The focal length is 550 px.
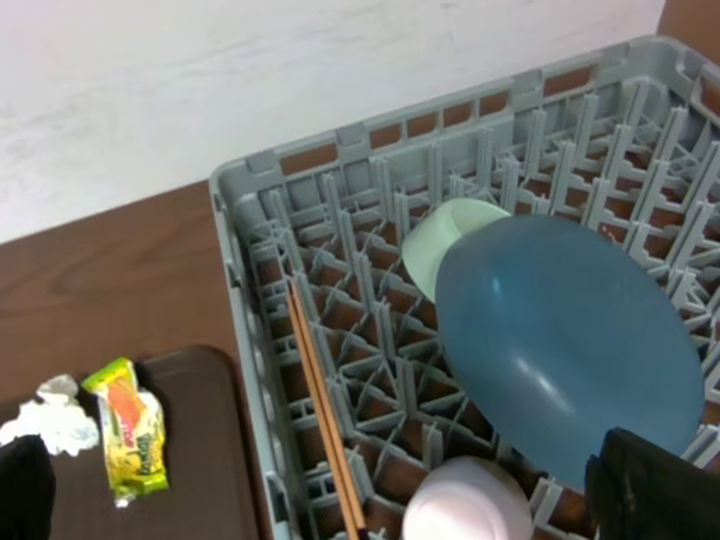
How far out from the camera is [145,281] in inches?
23.19

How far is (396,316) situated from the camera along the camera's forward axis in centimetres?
49.9

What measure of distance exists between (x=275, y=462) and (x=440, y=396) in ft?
0.525

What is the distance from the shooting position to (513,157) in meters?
0.592

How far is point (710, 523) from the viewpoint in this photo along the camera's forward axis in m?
0.072

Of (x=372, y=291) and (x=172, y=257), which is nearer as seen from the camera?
(x=372, y=291)

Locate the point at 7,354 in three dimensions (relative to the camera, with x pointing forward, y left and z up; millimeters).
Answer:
(548, 372, -89)

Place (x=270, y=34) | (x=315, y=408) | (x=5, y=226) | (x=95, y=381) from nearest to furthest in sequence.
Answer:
(x=315, y=408) → (x=95, y=381) → (x=270, y=34) → (x=5, y=226)

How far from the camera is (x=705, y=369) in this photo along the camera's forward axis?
1.389ft

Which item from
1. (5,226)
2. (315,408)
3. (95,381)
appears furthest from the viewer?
(5,226)

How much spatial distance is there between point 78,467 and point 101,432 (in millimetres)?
34

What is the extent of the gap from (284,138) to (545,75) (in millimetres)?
298

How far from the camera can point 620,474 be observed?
0.090m

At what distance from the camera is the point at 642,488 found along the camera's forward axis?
0.084 m

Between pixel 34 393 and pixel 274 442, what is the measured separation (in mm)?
303

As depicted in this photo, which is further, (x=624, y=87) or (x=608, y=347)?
(x=624, y=87)

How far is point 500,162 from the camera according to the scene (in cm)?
59.8

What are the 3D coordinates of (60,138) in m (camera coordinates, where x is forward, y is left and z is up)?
(0.587, 0.334, 0.147)

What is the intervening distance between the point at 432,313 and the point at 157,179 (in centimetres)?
38.0

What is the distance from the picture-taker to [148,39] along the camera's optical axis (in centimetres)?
54.5

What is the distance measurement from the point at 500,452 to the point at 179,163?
0.483 m

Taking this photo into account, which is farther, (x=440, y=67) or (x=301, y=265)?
(x=440, y=67)

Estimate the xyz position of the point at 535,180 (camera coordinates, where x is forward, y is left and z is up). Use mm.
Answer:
(600, -184, 94)
